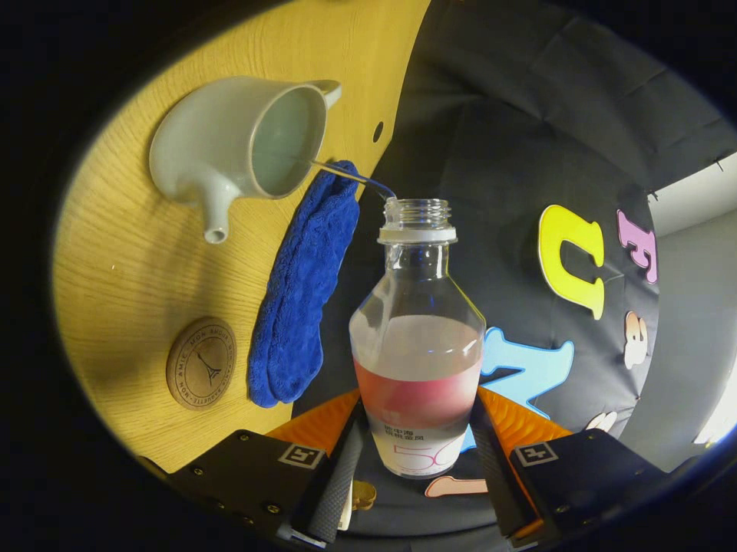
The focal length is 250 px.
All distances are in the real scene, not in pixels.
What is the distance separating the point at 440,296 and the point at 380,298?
0.023 m

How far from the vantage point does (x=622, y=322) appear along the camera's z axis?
0.460 m

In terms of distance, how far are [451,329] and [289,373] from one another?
29.3 centimetres

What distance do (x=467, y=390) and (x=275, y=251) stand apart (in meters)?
0.265

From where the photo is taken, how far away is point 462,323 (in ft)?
0.272

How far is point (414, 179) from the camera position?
1.881ft

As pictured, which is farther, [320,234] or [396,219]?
[320,234]

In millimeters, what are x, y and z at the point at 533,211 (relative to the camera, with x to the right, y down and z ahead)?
(440, -210, 538)

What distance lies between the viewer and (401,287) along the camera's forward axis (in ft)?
0.300

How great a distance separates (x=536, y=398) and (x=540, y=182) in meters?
0.709

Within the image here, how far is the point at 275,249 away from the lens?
28.3 cm

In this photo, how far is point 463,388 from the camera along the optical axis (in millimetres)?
82

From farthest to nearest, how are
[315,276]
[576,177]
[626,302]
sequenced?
[576,177], [626,302], [315,276]

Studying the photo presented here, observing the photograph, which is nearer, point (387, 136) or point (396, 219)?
point (396, 219)

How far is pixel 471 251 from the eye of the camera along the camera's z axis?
0.526 metres

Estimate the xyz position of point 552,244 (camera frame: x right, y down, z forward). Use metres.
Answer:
(0.482, -0.103, 0.513)

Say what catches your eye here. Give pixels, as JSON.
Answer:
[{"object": "clear water bottle", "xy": [418, 338]}, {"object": "round wooden coaster", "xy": [200, 363]}]

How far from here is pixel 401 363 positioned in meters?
0.079
